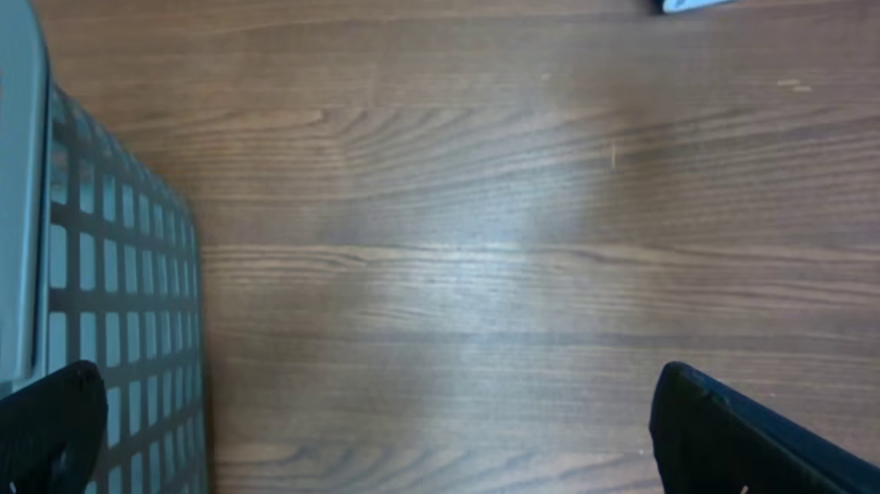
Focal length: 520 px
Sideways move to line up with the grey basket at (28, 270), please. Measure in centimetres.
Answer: 10.9 cm left
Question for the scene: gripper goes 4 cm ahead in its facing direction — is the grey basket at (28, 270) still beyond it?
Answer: yes
